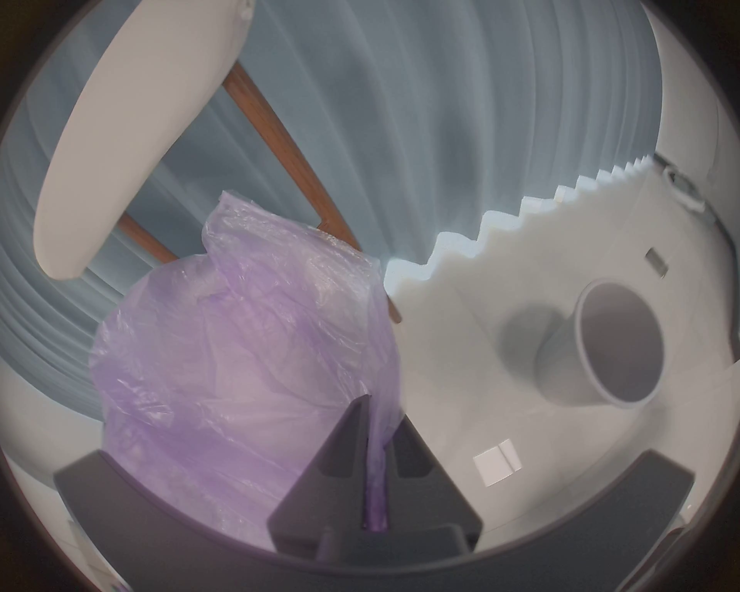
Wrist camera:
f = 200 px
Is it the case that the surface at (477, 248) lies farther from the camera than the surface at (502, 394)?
yes
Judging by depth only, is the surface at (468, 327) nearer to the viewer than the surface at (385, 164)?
no
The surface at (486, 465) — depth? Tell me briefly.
About 327 millimetres from the camera.
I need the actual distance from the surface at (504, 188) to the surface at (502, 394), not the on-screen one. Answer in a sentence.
I get 638 millimetres.
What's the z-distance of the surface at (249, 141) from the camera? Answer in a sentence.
The camera is 289 millimetres from the surface at (249, 141).
